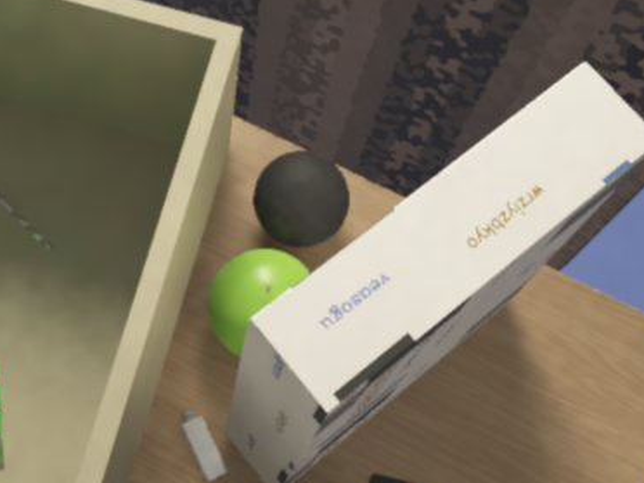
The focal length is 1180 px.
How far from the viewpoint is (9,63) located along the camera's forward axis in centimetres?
76.2

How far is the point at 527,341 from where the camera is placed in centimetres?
80.9

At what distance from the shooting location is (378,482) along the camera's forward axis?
766mm

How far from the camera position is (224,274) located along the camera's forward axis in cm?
74.5

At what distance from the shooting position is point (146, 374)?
66.6 centimetres

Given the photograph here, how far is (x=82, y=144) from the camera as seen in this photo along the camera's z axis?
0.814 metres

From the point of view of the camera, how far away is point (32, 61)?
2.465 ft

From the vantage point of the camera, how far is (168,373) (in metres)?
0.774

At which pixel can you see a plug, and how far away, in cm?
(203, 445), 75.5 cm

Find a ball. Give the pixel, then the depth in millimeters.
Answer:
[302,199], 756 millimeters
